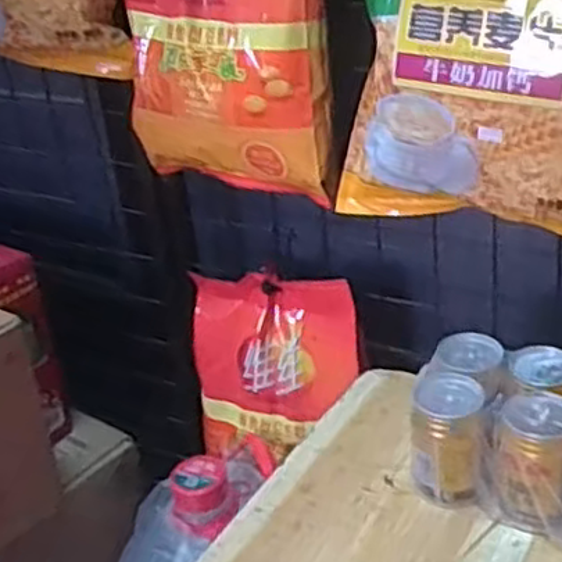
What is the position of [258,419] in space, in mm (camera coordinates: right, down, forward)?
(-25, 164, 1057)

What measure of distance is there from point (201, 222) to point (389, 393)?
38.9 cm

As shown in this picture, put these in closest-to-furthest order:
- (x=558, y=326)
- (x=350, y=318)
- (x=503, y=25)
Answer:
(x=503, y=25) < (x=558, y=326) < (x=350, y=318)

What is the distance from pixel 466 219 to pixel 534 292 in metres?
0.103

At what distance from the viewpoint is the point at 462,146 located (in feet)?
2.426

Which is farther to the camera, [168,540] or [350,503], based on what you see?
[168,540]

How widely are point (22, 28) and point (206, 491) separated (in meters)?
0.543

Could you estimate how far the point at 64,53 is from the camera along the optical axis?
3.072 ft

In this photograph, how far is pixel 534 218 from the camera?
29.52 inches

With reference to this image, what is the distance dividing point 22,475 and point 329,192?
504 mm

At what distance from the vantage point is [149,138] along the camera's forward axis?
963mm

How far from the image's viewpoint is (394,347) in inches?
40.43

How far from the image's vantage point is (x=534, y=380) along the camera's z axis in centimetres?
73.2

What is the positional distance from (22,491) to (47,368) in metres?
0.170

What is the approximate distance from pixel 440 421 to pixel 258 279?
0.361m

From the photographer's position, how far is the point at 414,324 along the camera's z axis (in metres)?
1.020

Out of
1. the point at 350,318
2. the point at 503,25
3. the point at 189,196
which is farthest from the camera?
the point at 189,196

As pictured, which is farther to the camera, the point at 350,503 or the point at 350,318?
the point at 350,318

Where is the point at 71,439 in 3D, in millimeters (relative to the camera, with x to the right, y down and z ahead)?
(-276, 207, 1192)

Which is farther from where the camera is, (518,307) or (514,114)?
(518,307)

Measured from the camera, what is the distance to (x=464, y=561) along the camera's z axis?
684mm

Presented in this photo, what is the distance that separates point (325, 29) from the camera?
0.817m

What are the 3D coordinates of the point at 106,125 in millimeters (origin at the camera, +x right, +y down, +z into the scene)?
(-225, -202, 1118)
